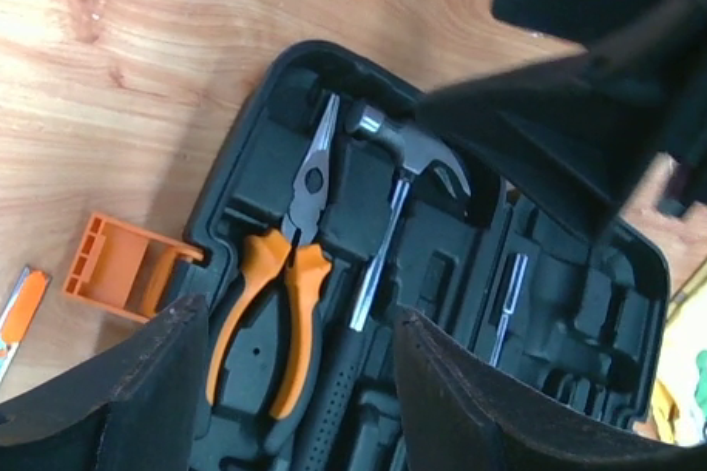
- To get farther from the orange latch, which way should the gripper slide sideways in the camera's view, right or left?
A) right
B) left
- A
- Where should a robot be, right or left of the orange latch, to pull it away from the side edge of the picture it's nearest?
A) right
B) left
- A
